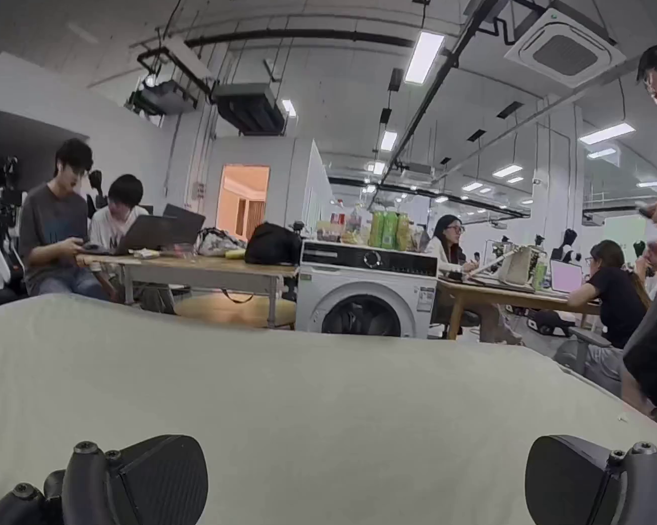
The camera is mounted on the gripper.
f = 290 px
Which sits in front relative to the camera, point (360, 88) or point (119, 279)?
point (119, 279)
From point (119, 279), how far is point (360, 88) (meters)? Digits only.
7.07
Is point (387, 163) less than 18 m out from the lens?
yes
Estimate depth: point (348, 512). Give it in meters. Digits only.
0.22
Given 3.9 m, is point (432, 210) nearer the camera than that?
no
